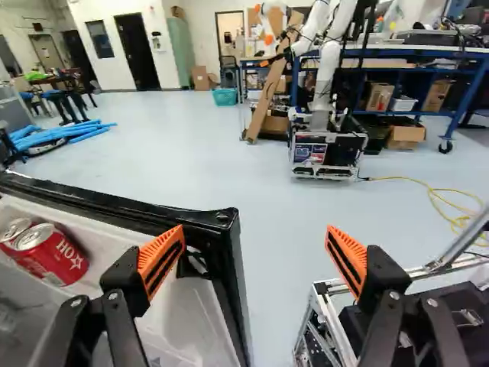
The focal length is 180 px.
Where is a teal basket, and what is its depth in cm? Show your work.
Position in the image: (225, 95)
Edge pixels: (213, 97), (236, 97)
Span in pixels = 236 - 213 = 23 px
Physical span ≈ 49.4 cm
Distance = focal length × physical span / span in pixels = 180 × 49.4 / 23 = 386.6 cm
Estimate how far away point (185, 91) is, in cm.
585.7
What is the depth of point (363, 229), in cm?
119.7
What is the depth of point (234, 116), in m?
3.385
